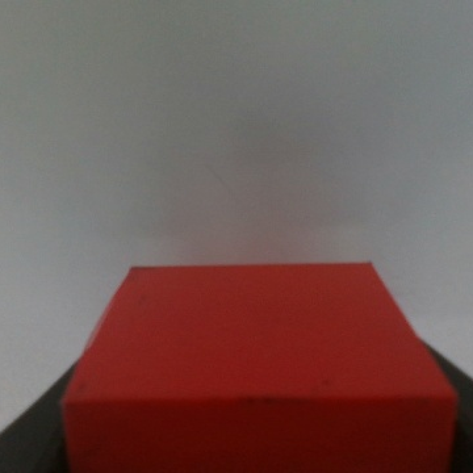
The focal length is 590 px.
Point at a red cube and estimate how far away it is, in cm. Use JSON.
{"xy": [258, 371], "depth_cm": 8.4}
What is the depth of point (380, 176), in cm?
14.0
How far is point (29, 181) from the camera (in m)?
0.143
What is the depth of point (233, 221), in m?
0.144
